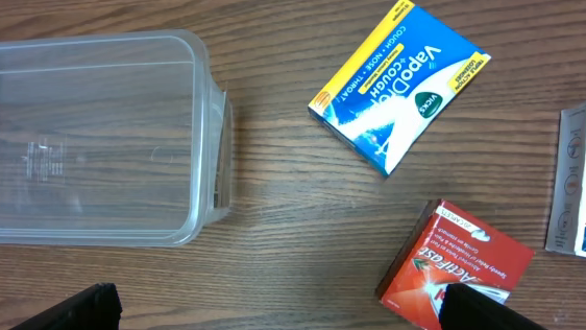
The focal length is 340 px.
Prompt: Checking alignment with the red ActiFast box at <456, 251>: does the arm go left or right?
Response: right

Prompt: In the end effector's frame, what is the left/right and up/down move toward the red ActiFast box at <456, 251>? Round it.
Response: right 12 centimeters; down 7 centimeters

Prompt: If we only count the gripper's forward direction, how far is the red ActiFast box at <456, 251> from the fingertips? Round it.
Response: 12 centimeters

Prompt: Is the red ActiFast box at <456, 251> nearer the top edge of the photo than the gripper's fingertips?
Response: yes

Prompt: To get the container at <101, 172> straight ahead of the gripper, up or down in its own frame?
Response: down

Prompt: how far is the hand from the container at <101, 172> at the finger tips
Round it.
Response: 28 centimeters

